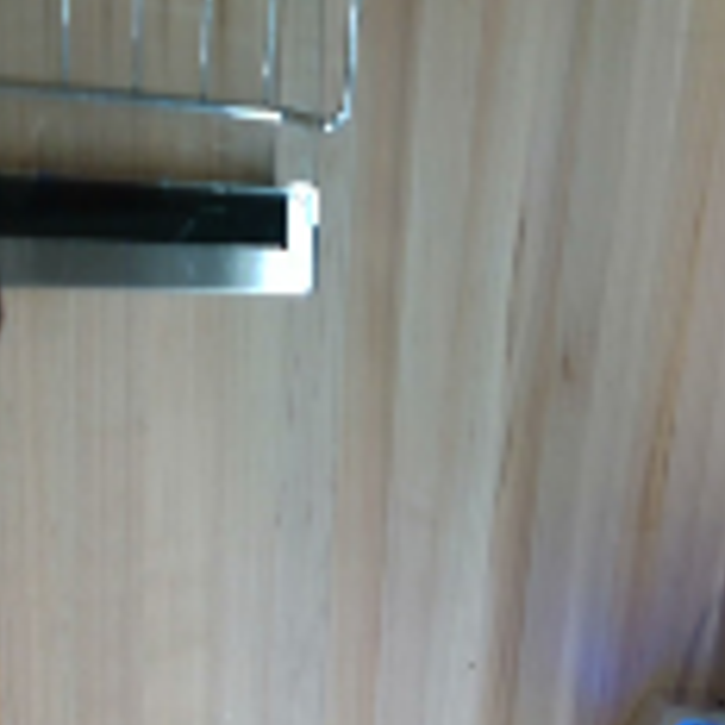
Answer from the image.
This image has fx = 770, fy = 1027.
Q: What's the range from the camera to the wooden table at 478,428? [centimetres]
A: 42.4 centimetres
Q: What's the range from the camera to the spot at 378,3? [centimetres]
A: 36.2 centimetres
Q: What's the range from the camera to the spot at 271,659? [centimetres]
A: 43.0 centimetres
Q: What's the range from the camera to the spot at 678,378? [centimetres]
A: 45.5 centimetres
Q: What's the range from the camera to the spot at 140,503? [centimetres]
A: 37.4 centimetres
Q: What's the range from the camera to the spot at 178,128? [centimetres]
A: 34.2 centimetres
